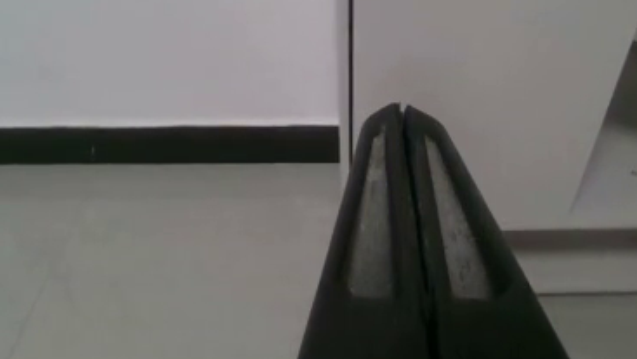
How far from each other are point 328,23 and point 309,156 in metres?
0.252

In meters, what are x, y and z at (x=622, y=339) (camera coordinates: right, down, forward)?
(0.390, 0.205, 0.712)

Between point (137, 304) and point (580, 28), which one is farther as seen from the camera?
point (137, 304)

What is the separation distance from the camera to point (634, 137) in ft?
2.455

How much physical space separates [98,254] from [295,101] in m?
0.362

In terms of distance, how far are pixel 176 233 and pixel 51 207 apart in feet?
0.693

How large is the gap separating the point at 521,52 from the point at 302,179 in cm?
49.4

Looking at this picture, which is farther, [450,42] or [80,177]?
[80,177]

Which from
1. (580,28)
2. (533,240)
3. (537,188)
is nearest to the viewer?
(580,28)

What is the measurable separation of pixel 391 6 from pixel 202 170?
1.862 ft

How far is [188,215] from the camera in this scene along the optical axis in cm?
88.0

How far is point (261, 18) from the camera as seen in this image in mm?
782

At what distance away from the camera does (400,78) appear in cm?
50.5

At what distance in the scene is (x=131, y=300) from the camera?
0.785 meters

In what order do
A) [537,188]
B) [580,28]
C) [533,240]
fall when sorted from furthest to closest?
[533,240] → [537,188] → [580,28]

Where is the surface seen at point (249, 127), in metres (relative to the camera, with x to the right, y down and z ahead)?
(-0.108, -0.083, 0.905)

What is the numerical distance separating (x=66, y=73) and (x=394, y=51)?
576 mm

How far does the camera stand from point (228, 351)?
72.7 cm

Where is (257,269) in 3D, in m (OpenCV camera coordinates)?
(-0.083, 0.125, 0.807)

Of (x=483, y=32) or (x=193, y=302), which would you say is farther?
(x=193, y=302)

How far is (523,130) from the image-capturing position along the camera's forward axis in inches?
21.61

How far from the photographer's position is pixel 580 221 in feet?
2.138

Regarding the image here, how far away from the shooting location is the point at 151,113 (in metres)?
0.900
